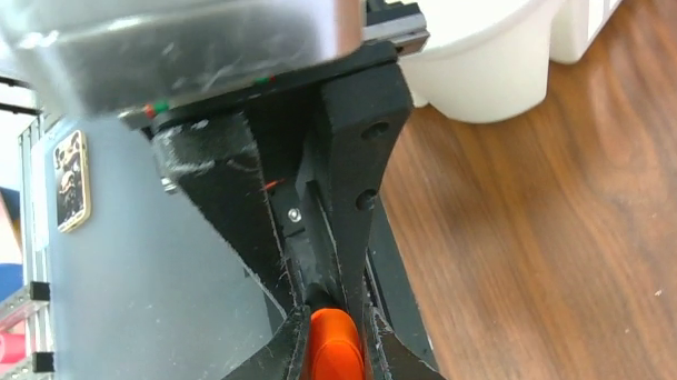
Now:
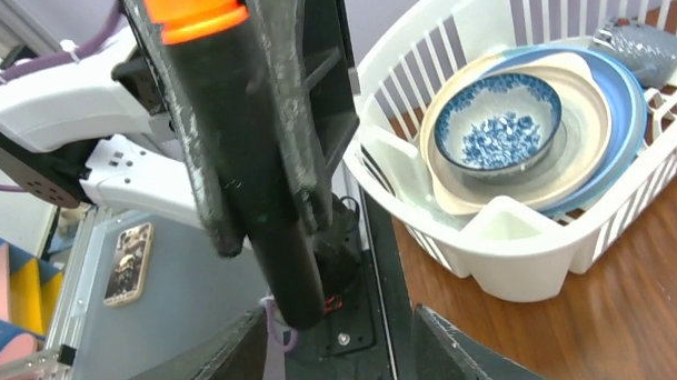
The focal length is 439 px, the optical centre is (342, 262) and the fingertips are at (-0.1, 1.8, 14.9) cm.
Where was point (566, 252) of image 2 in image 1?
[537, 16]
